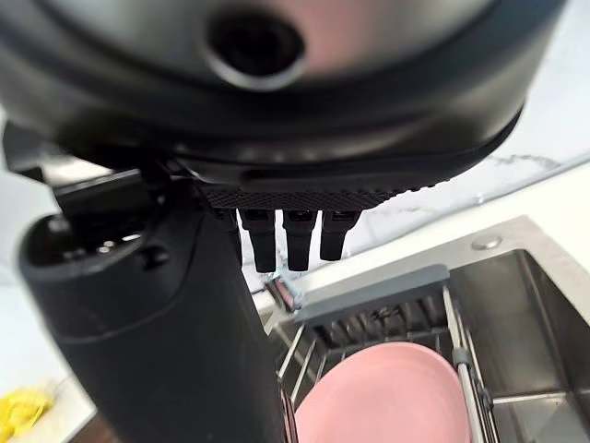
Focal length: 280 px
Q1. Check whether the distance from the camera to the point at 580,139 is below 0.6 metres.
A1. yes

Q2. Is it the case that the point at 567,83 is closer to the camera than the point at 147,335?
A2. no

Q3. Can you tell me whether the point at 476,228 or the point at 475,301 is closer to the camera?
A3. The point at 475,301, it seems.

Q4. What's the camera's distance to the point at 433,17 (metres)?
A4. About 0.038 metres.

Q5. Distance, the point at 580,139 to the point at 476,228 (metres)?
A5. Around 0.186 metres.

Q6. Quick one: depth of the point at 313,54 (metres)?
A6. Maybe 0.041 metres.

